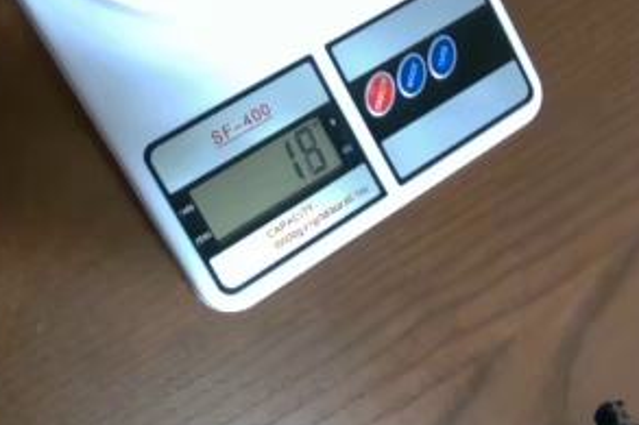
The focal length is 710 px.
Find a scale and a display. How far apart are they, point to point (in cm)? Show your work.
Scale: pixel (297, 92), depth ≈ 23.7 cm
Display: pixel (269, 177), depth ≈ 23.4 cm
Offset across the image ≈ 3.0 cm
Depth offset = 23.7 − 23.4 = 0.3 cm
Distance = √(offset across the image² + depth offset²) = √(3.0² + 0.3²) = 3.0 cm
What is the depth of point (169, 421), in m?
0.232
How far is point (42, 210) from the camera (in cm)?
23.2
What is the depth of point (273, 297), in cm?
24.6
